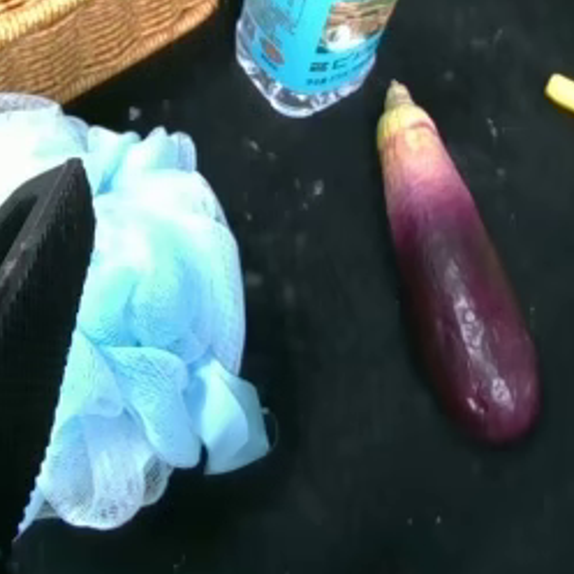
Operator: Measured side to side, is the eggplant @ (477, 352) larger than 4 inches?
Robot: no
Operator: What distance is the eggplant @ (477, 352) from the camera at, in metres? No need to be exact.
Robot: ~0.29 metres
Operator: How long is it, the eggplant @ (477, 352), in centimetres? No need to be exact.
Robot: ~15 centimetres
